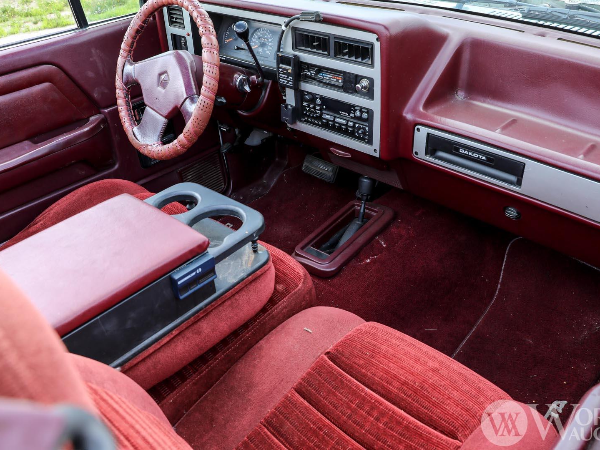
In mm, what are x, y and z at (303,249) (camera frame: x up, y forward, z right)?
(-104, 2324, 15)

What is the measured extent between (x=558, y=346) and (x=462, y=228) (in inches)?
25.1

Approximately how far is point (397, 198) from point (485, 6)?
3.01 ft

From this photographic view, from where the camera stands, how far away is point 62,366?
15.5 inches

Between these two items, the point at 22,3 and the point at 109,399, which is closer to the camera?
the point at 109,399

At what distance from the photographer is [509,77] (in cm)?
173

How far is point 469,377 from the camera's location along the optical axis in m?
1.13

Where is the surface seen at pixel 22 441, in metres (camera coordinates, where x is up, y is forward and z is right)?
(-0.10, 0.25, -0.13)

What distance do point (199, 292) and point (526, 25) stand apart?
4.47ft

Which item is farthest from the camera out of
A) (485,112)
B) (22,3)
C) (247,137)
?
(247,137)

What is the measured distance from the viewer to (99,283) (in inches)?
41.6

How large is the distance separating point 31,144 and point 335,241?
1.30m

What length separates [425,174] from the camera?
1985mm

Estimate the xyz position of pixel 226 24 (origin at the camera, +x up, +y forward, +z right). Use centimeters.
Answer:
(83, 223, -30)

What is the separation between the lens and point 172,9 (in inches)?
89.1

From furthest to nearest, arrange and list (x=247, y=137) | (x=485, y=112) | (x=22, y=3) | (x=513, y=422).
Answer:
(x=247, y=137)
(x=22, y=3)
(x=485, y=112)
(x=513, y=422)

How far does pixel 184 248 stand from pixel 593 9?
4.56ft

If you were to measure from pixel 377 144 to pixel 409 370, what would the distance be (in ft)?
3.16

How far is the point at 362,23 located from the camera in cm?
168

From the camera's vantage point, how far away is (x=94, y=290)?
1.04 meters

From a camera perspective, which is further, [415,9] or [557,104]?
[415,9]

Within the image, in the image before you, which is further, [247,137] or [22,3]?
[247,137]

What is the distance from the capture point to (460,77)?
185 centimetres
